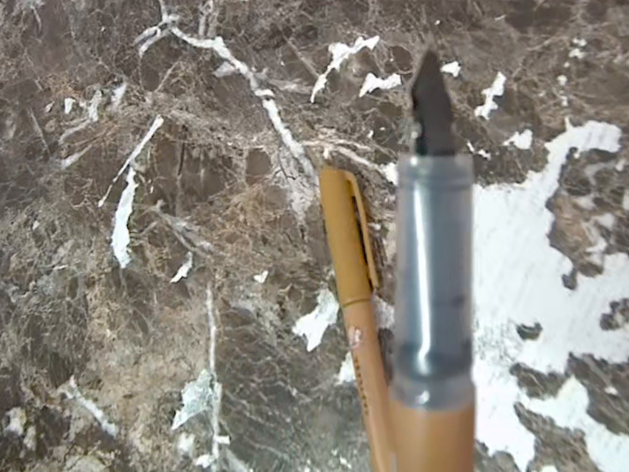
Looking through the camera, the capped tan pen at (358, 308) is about 0.247 m away.
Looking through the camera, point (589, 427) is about 0.203 m away.
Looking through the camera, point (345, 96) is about 0.281 m away.
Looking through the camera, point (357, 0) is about 0.288 m away.
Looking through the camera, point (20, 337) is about 0.361 m away.
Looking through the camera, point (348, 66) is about 0.283 m away.
